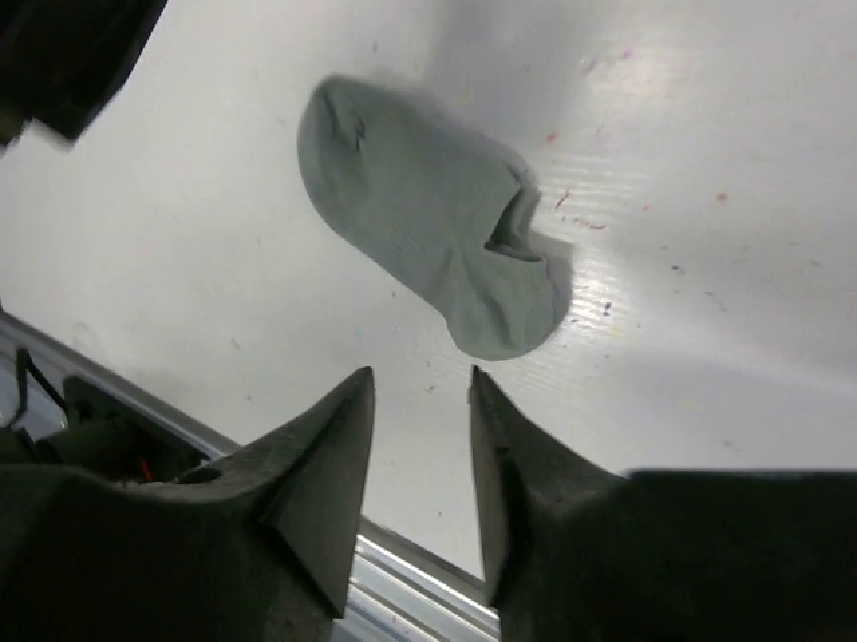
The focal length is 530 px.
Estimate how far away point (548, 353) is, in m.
0.253
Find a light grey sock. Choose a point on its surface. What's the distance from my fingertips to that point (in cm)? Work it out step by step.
Where the fingertips would meet: at (420, 383), depth ≈ 14.9 cm
Light grey sock: at (423, 201), depth ≈ 26.5 cm
Forward = object depth − fingertip depth = 26.5 − 14.9 = 11.6 cm
Right of the fingertips ≈ -0.2 cm
Down from the fingertips ≈ -7.7 cm
Straight-line distance = √(forward² + right² + down²) = √(11.6² + (-0.2)² + (-7.7)²) = 13.9 cm
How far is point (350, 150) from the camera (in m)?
0.273
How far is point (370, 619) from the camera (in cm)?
36.8
